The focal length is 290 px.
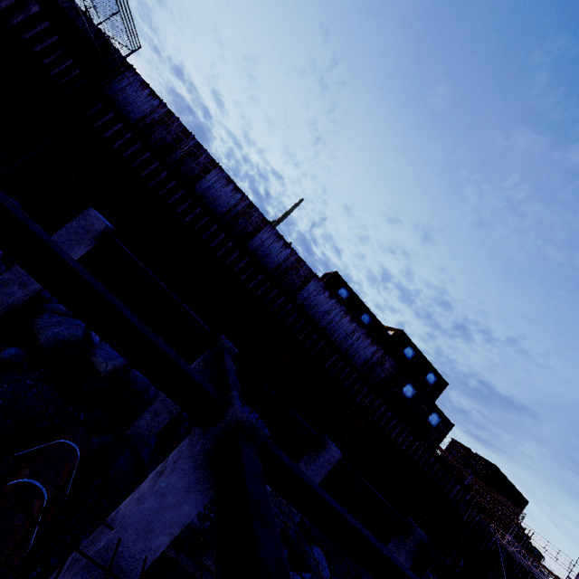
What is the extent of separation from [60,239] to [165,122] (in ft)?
33.3

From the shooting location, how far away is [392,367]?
18234 mm

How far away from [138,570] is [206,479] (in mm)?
1240

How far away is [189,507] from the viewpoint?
142 inches

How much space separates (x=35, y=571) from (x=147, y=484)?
13.1ft

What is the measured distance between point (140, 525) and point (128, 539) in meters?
0.20

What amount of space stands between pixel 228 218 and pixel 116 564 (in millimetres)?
14094

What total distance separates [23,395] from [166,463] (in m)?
5.55

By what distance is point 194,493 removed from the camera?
143 inches

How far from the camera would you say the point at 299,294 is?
16609mm

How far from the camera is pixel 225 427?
3717mm

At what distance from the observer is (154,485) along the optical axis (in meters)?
3.66

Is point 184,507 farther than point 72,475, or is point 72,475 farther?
point 72,475

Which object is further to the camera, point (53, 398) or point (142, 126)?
point (142, 126)

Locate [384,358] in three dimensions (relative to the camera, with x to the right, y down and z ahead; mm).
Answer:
(5970, 4329, 18109)

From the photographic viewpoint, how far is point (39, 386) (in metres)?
7.28

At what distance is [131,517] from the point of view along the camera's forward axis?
345cm

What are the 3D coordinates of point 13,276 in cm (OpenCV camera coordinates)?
(-692, -33, 725)

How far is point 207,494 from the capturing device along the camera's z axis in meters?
3.67

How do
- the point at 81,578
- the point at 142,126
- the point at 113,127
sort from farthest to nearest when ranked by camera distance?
the point at 142,126 > the point at 113,127 > the point at 81,578

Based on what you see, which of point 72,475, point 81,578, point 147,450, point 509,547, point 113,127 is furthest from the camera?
point 509,547

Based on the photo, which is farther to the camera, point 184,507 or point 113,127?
point 113,127

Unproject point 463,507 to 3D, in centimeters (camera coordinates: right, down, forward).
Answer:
(1311, 1638, 2180)
